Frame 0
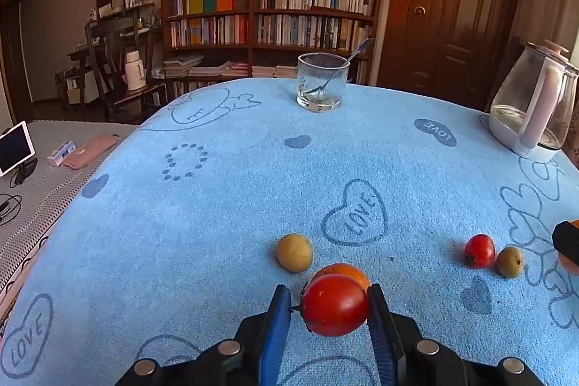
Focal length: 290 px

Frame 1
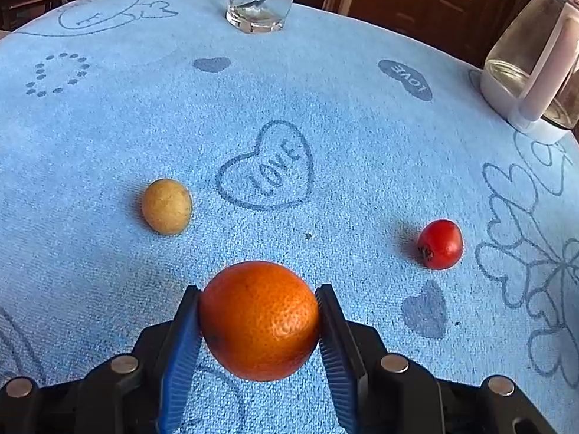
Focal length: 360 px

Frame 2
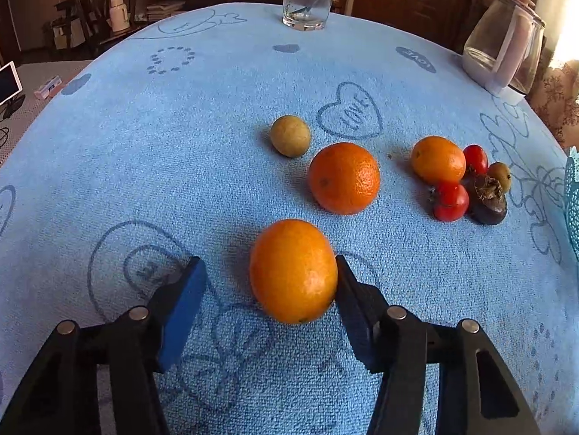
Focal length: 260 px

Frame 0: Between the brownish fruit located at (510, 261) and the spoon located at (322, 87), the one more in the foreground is the brownish fruit.
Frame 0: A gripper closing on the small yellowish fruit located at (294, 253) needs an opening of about 2.7 centimeters.
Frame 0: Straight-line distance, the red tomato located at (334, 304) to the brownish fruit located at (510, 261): 18.4 centimeters.
